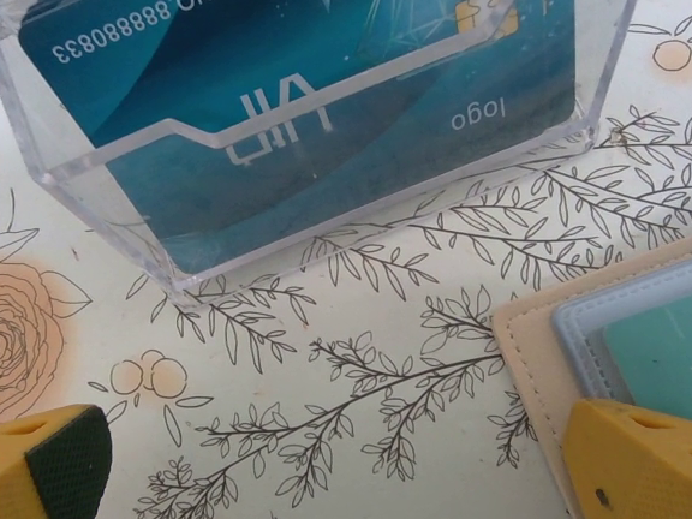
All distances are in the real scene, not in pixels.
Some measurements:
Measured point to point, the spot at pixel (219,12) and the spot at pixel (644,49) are 0.10 m apart.
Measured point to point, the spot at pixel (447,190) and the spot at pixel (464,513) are 0.07 m apart.
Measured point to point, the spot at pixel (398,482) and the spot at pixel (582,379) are 0.04 m apart.
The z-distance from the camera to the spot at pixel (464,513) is 0.10 m.
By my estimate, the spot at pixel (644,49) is 0.11 m from the camera.
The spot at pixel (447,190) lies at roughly 0.11 m from the camera.
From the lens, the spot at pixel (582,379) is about 0.10 m away.
